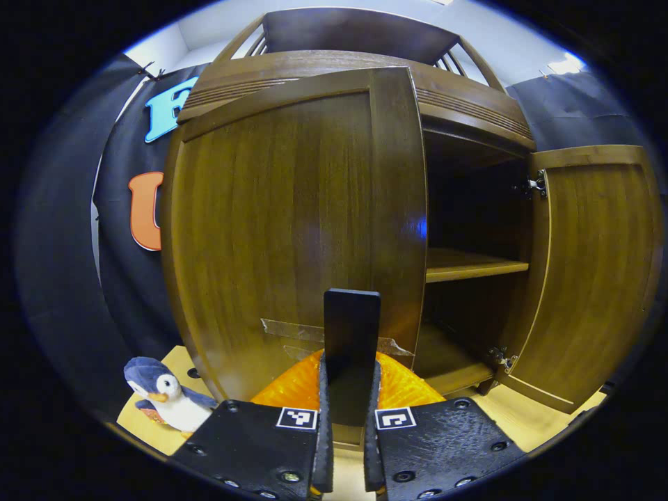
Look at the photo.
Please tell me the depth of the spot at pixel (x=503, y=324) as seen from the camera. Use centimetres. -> 31.5 centimetres.
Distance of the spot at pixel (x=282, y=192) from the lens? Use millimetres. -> 157 millimetres.
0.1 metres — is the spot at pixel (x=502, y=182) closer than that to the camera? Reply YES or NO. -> NO.
